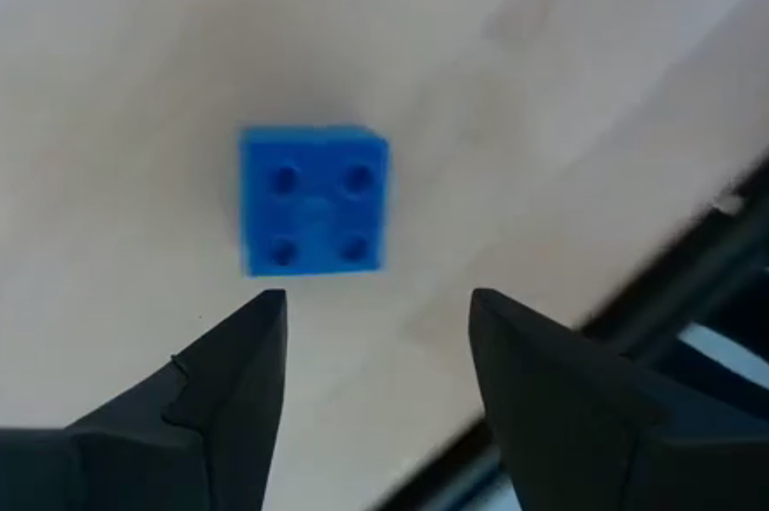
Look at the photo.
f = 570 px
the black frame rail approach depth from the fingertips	2.7 inches
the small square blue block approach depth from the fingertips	1.0 inches
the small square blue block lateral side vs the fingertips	left
